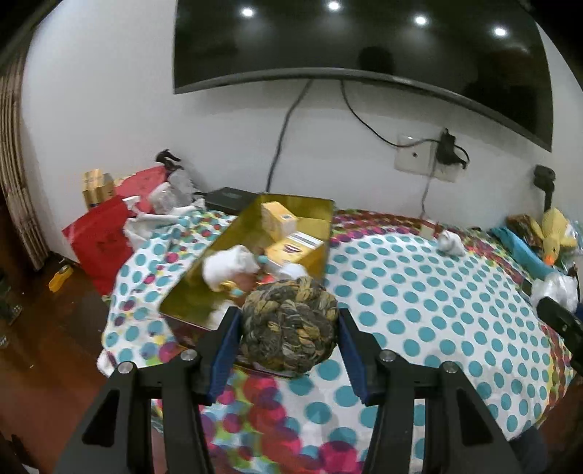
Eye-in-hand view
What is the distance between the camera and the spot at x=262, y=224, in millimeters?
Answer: 438 millimeters.
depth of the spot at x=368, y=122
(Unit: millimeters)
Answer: 414 millimeters.
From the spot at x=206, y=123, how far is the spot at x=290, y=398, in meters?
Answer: 0.605 meters.
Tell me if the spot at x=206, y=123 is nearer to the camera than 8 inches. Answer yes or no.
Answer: No.
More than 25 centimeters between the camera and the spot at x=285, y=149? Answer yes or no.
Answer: Yes.
